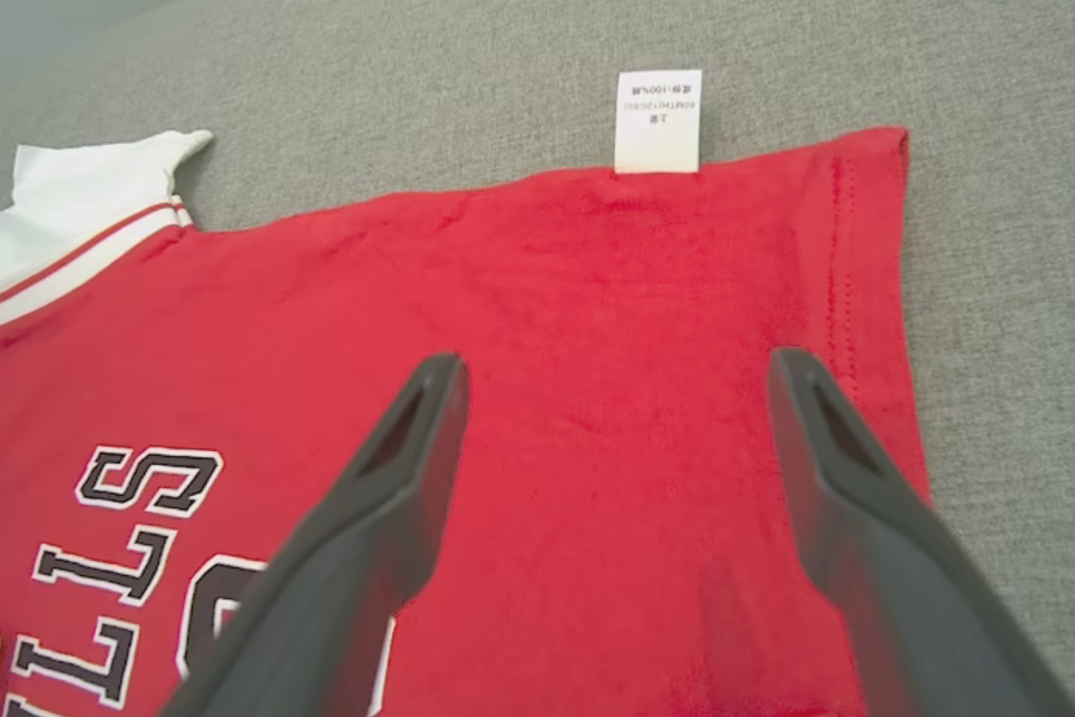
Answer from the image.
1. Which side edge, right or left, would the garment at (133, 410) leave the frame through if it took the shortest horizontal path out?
left
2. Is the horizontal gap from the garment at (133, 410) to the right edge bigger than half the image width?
yes
